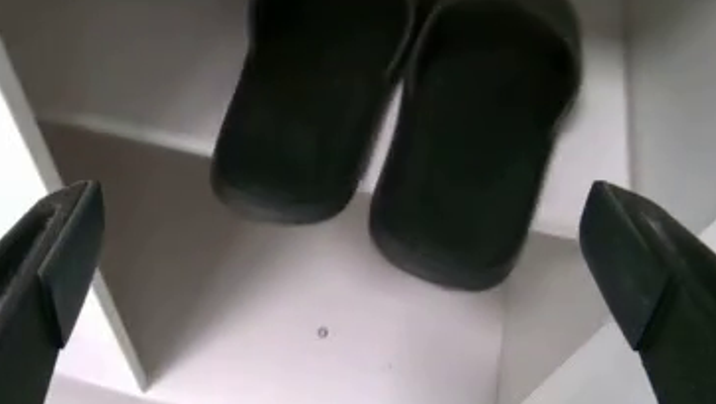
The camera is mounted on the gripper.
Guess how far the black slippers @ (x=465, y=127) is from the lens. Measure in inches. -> 13.3in.
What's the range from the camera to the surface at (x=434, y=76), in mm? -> 354mm.
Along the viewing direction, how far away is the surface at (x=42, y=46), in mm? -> 382mm.
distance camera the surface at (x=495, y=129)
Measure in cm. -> 33.9cm.
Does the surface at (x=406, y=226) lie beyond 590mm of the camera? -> Nope.
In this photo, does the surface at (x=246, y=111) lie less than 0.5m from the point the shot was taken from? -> Yep.
